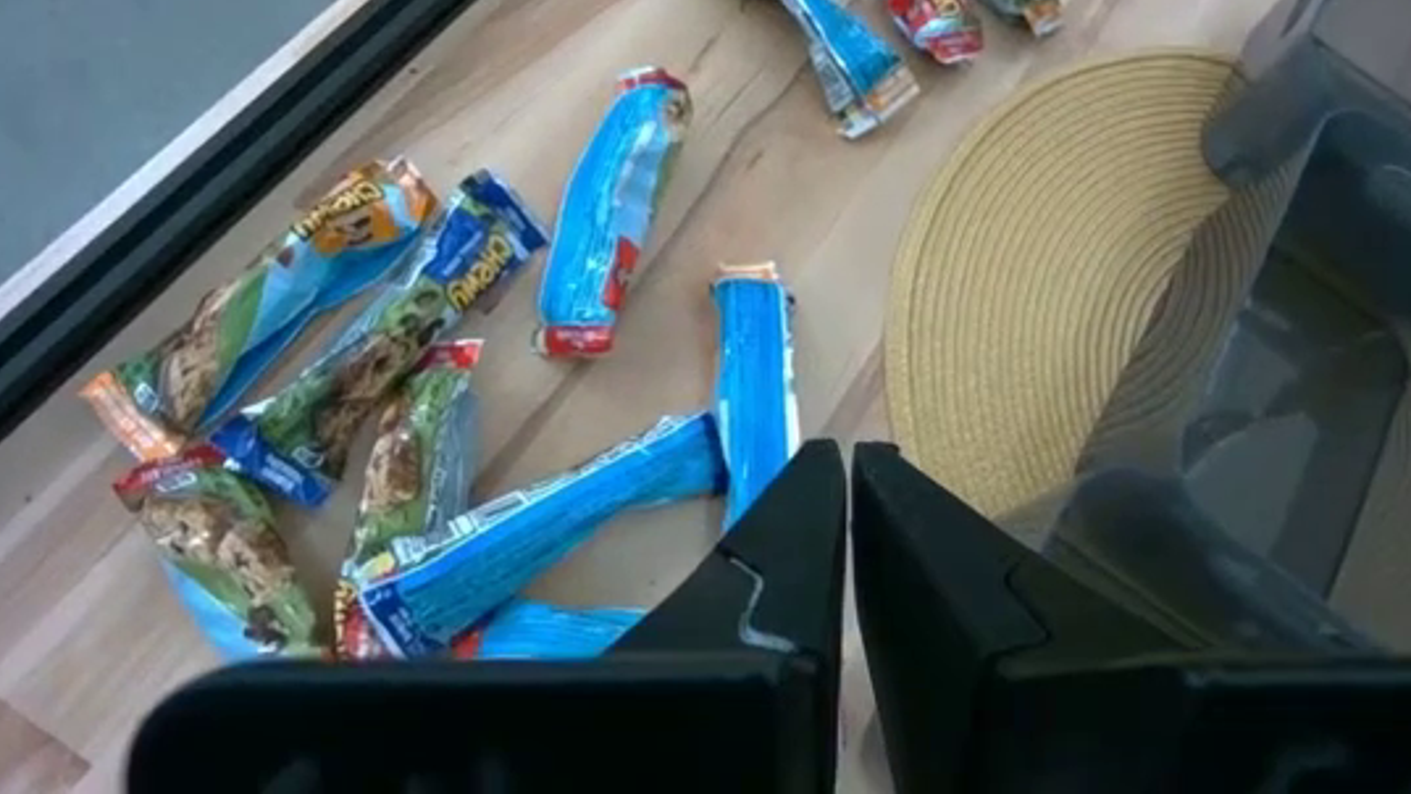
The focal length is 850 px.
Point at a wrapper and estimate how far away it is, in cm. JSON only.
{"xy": [174, 387], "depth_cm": 27.7}
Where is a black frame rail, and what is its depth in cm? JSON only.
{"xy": [6, 374], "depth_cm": 27.6}
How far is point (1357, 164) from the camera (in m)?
0.355
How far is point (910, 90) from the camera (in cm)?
38.3
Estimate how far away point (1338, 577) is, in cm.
36.2
